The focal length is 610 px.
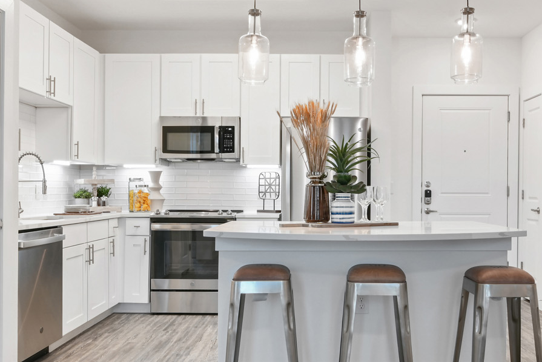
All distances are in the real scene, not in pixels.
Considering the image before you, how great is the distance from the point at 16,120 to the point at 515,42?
494 cm

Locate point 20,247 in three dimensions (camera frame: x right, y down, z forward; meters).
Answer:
(-1.44, 0.39, 3.62)

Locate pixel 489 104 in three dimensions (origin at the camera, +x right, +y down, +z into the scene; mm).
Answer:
(2255, -781, 6184)

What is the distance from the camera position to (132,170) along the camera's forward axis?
20.4ft

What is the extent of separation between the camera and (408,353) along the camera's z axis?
8.96 ft

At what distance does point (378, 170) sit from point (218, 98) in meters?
1.66

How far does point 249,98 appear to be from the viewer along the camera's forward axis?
5871mm

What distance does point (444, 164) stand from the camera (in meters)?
6.22

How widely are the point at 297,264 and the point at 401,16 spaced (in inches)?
129

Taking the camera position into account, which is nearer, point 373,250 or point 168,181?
point 373,250

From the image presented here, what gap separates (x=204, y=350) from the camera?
416 centimetres

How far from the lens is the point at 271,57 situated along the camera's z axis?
19.5ft

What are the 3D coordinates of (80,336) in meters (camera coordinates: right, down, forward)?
(-1.44, 1.19, 4.70)

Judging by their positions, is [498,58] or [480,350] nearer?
[480,350]

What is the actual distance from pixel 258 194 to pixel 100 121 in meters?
1.65

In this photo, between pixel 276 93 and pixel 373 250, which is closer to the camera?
pixel 373 250

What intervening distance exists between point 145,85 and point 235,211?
1.47 meters

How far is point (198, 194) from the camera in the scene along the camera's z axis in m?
6.20

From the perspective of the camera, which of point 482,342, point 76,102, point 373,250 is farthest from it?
point 76,102

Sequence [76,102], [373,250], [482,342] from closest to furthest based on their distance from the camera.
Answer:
[482,342] → [373,250] → [76,102]

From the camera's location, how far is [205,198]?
20.3 ft

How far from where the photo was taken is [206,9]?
549 cm

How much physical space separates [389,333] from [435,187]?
131 inches
